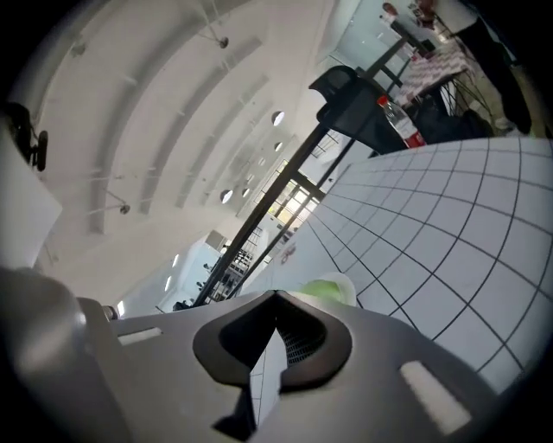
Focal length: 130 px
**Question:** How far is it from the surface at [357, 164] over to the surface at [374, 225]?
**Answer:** Approx. 42.3 cm.

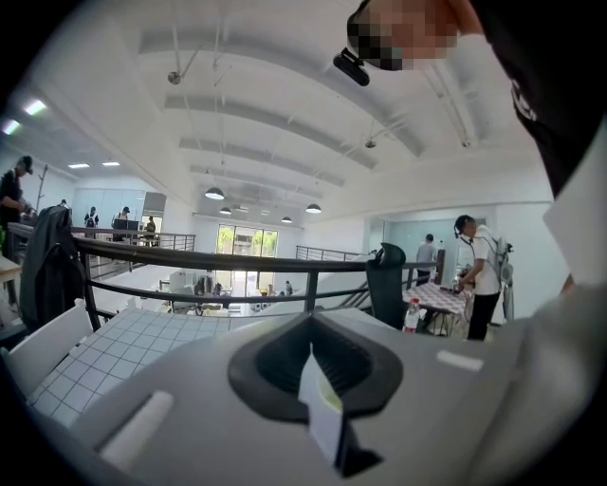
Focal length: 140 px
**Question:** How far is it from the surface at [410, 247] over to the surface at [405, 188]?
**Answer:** Approx. 241.9 cm.

